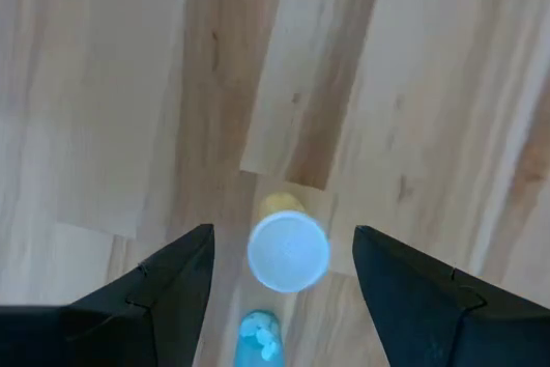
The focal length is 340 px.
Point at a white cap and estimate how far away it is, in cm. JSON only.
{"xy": [291, 261], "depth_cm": 11.1}
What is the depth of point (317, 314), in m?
0.179
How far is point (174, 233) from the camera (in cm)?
17.5
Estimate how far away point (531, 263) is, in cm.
17.4
